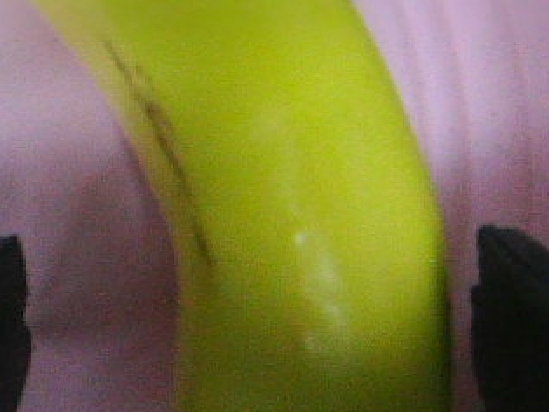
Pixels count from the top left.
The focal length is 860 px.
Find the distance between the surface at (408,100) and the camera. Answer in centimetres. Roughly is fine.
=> It's 14cm away.
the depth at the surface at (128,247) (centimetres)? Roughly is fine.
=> Maybe 14cm.
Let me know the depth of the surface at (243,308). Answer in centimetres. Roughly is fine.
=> The camera is 10cm from the surface at (243,308).
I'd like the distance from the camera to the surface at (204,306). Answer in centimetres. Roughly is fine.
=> That's 10cm.
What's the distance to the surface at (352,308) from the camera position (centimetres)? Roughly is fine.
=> I'd estimate 10cm.
